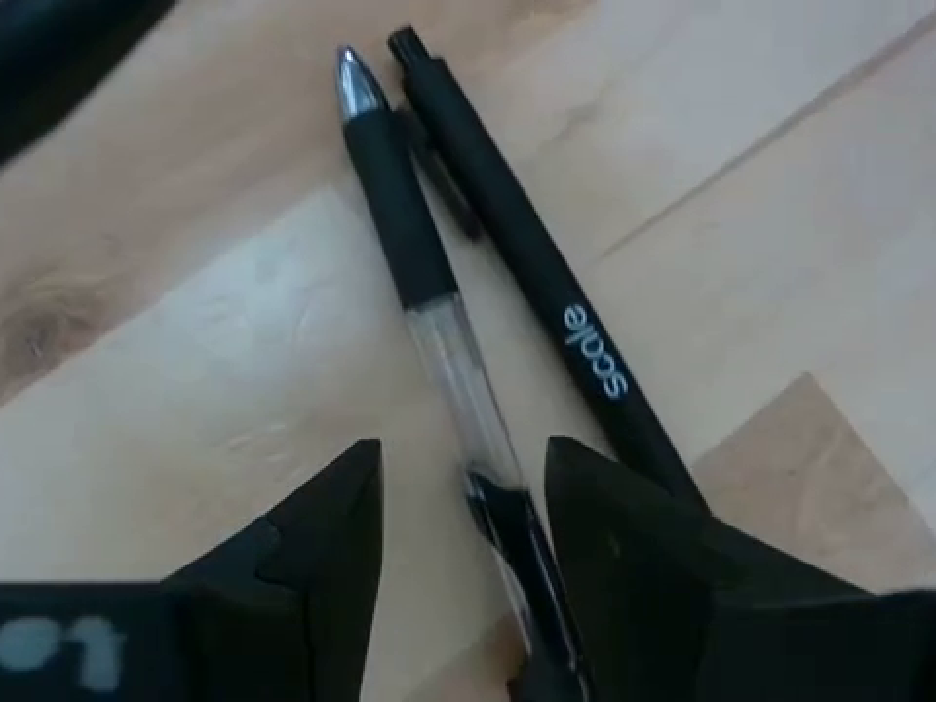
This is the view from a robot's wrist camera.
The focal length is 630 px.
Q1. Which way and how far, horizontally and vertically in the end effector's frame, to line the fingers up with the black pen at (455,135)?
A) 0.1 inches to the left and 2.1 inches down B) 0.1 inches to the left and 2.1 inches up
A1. B)

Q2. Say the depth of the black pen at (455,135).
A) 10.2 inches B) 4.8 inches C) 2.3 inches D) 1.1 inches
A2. B)

